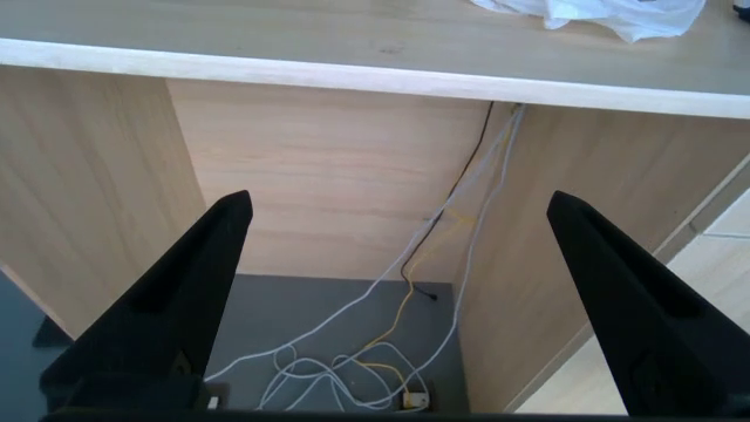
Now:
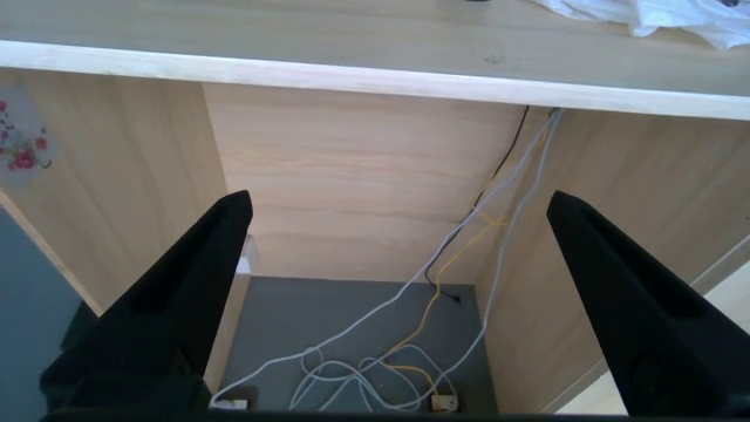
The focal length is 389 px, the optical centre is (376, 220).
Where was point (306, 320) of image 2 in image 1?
[281, 318]
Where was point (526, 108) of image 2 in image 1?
[491, 104]
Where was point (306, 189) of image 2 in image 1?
[277, 186]
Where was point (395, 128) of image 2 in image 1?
[361, 125]
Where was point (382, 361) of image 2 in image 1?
[355, 359]
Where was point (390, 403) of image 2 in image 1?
[361, 401]
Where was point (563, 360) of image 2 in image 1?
[524, 356]
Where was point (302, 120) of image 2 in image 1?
[269, 117]
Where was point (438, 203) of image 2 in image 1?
[410, 200]
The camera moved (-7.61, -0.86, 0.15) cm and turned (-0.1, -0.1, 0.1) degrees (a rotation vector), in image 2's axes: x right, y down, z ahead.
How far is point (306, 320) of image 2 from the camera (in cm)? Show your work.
Match in image 1: (281, 318)
Lens distortion: small
Without the rotation = (281, 318) rotated by (0.1, 0.1, -0.1) degrees = (282, 317)
Disparity in x = 282 − 306 = -24 px
Pixels from centre = 282 − 376 = -94 px
Depth = (focal length × move right − pixels from centre × move ahead) ÷ disparity = (389 × (-7.61) − (-94) × 0.15) ÷ (-24) = (-2960.29 − (-14.1)) ÷ (-24) = -2946.19 ÷ (-24) = 122.8 cm
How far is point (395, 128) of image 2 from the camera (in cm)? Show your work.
Match in image 1: (361, 125)
Lens distortion: small
Without the rotation = (361, 125) rotated by (0.1, 0.1, -0.1) degrees = (362, 124)
Disparity in x = 362 − 395 = -33 px
Pixels from centre = 362 − 376 = -14 px
Depth = (focal length × move right − pixels from centre × move ahead) ÷ disparity = (389 × (-7.61) − (-14) × 0.15) ÷ (-33) = (-2960.29 − (-2.1)) ÷ (-33) = -2958.19 ÷ (-33) = 89.6 cm
